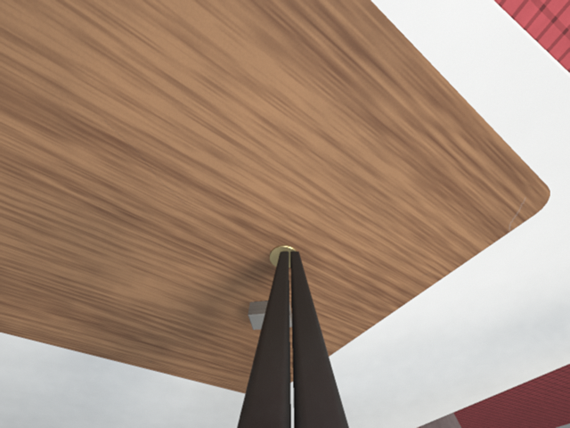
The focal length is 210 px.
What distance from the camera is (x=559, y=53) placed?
2.186 ft

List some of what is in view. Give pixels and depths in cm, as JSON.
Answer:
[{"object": "coin", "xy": [277, 251], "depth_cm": 13.6}]

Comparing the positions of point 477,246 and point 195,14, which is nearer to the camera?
point 195,14

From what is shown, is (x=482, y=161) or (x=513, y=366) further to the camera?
(x=513, y=366)

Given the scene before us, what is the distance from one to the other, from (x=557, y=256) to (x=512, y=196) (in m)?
0.074

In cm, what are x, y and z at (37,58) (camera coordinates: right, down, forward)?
(-10.3, -6.5, 8.6)

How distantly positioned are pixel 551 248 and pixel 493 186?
3.08 inches

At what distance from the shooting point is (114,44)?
0.275 ft

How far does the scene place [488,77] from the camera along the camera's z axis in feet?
0.297

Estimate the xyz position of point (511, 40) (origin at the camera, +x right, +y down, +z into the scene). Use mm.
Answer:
(93, -71, 84)

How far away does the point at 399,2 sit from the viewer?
78 millimetres

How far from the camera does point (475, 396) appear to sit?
0.263 metres

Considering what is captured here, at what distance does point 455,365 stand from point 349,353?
0.121m

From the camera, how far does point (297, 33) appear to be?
0.082 m

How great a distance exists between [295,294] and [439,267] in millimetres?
117

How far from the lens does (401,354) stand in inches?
8.24

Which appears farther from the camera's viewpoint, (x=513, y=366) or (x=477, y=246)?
(x=513, y=366)

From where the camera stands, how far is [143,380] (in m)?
0.234
